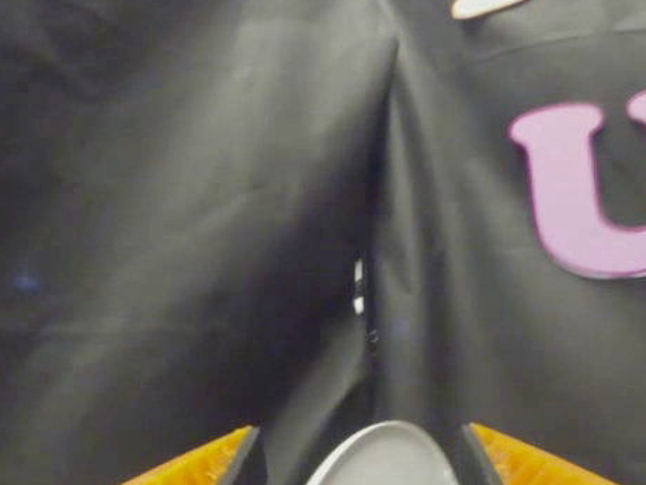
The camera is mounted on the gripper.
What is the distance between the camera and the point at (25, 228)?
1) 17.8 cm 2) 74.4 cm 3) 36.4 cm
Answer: 3
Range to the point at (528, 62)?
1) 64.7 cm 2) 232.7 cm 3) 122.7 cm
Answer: 1
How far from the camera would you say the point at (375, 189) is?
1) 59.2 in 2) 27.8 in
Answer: 2
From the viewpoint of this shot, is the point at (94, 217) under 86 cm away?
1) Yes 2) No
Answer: 1
